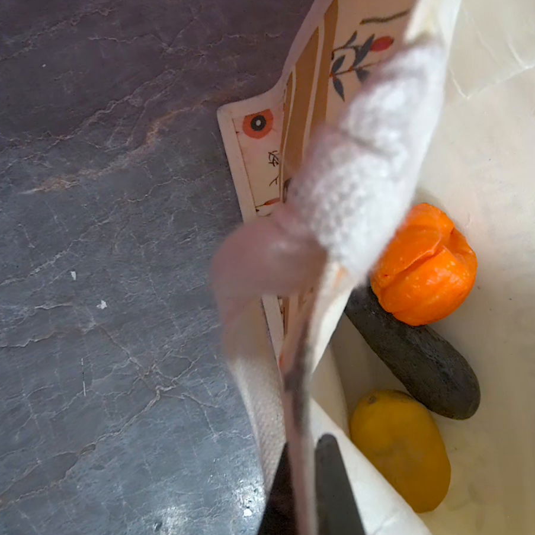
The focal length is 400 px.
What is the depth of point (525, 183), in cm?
24.9
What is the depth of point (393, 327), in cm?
27.0
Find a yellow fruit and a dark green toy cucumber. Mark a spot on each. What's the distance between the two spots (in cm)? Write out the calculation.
Yellow fruit: at (394, 431), depth ≈ 27.2 cm
Dark green toy cucumber: at (422, 359), depth ≈ 26.8 cm
Gap in the image plane ≈ 5.0 cm
Depth gap = 27.2 - 26.8 = 0.4 cm
Distance = √(gap in the image plane² + depth gap²) = √(5.0² + 0.4²) = 5.0 cm
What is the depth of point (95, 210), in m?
0.302
